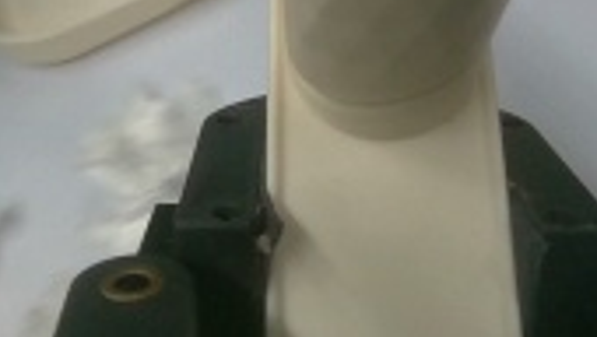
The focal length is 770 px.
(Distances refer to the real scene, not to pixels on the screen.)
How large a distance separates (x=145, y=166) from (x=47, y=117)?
0.05 meters

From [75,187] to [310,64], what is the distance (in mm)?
215

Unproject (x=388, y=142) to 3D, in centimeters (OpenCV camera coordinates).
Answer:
(1.0, -0.3, 9.0)

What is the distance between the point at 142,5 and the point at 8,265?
0.386 ft

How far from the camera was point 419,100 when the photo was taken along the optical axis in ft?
0.29

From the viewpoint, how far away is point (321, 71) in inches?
3.36

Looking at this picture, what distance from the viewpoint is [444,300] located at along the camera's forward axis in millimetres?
82

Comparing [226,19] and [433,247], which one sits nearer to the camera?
[433,247]

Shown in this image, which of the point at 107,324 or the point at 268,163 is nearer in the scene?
the point at 107,324

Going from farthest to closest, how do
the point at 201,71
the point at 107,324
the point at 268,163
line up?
the point at 201,71, the point at 268,163, the point at 107,324

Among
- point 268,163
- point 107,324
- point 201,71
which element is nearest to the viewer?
point 107,324

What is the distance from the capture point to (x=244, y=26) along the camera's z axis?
0.31 meters

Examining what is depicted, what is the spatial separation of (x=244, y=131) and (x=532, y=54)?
0.21 metres

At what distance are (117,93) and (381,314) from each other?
0.796 ft

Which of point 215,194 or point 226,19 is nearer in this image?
point 215,194

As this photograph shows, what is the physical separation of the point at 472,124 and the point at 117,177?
0.21 meters

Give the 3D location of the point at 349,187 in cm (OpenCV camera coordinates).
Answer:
(0.6, 0.2, 8.7)

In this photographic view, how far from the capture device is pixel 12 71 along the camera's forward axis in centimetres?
32.1

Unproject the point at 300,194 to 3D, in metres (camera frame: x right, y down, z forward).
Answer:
(0.000, 0.003, 0.088)

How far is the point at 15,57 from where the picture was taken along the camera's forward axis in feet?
1.05

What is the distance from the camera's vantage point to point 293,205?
0.09m

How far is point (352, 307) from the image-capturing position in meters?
0.08

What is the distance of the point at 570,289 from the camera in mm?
80
